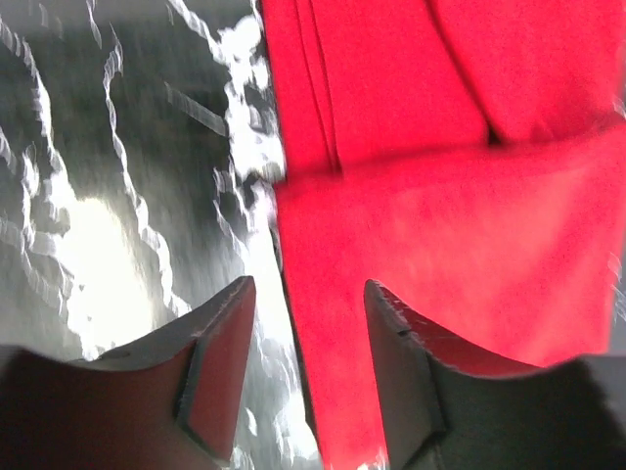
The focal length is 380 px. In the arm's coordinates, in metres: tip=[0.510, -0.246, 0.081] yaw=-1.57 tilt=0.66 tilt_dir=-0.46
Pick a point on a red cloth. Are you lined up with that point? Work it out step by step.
Red cloth: at (494, 239)
Spot straight below the gripper: (269, 240)
Gap right in the picture ≈ 0.141 m
Gap up in the picture ≈ -0.005 m
Picture right, in the arm's axes = (cos(yaw), sin(yaw)) = (cos(-1.57), sin(-1.57)) = (0.001, -1.000)
Picture up, in the arm's axes = (-sin(yaw), cos(yaw)) = (1.000, 0.001)
Move = gap right × picture right + gap up × picture up = 0.141 × (0.001, -1.000) + (-0.005) × (1.000, 0.001) = (-0.005, -0.141) m
Target = tip + move = (0.510, -0.246) + (-0.005, -0.141) = (0.505, -0.387) m
Length of the move = √((-0.005)² + (-0.141)²) = 0.141 m
Lined up (within 0.02 m)? 0.141 ≥ 0.02, so no
